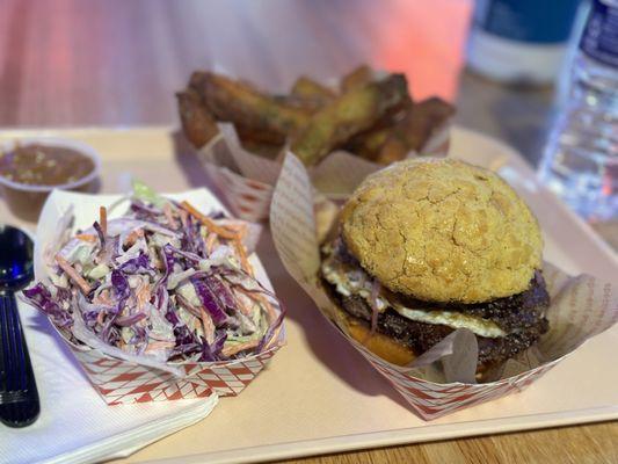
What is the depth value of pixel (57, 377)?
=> 46.1 cm.
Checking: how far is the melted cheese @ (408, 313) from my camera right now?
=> 48.3 cm.
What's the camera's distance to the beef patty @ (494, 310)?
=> 48.3 cm.
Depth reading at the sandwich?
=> 47.1 cm.
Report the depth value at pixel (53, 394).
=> 45.1 cm.
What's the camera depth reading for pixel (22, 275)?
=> 50.2 cm.
